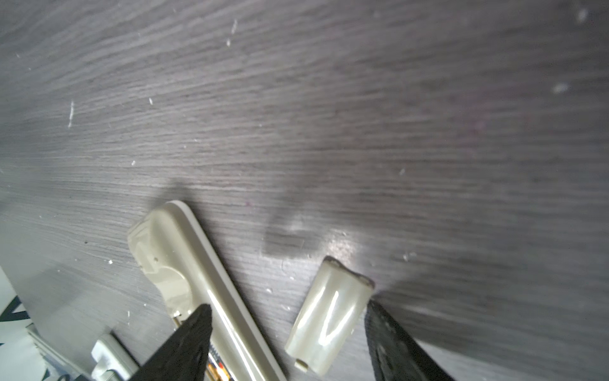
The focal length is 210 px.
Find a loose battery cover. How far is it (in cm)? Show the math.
Position in the image: (329, 313)
Opposite edges: (302, 306), (352, 331)
Size in the image = √((352 − 302)² + (331 − 306)²) = 56 px
True size ≈ 2.5 cm
Distance = focal length × true size / size in the image = 210 × 2.5 / 56 = 9.4 cm
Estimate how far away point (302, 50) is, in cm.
7.4
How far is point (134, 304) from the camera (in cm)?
19.6
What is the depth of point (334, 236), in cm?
9.2
